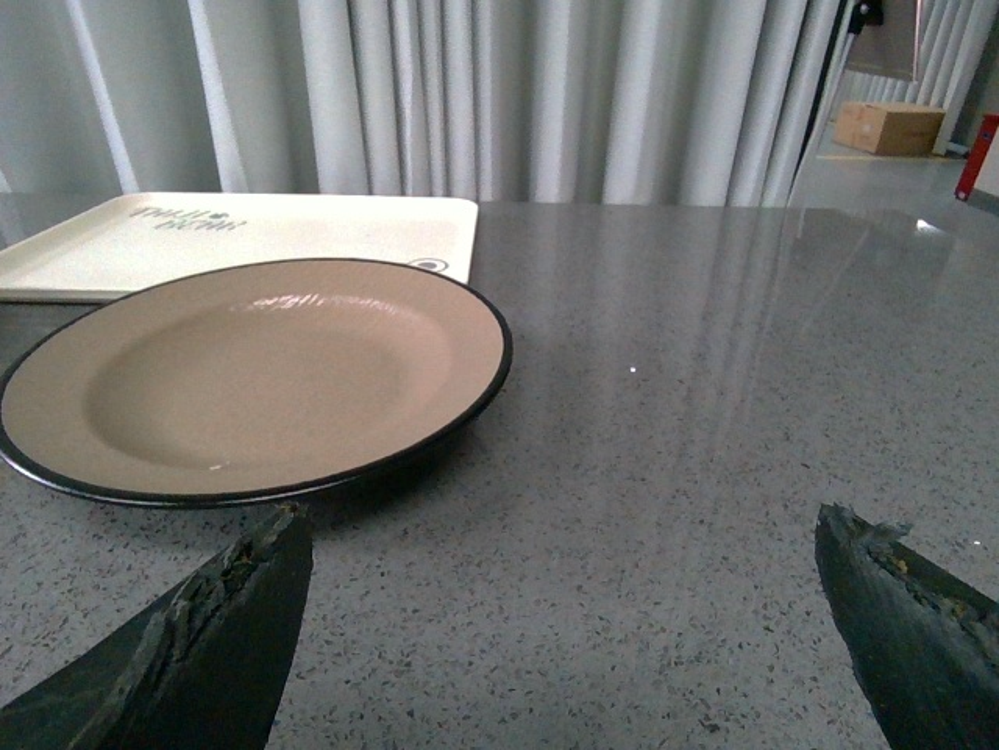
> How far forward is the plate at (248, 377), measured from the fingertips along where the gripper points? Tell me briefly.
8 in forward.
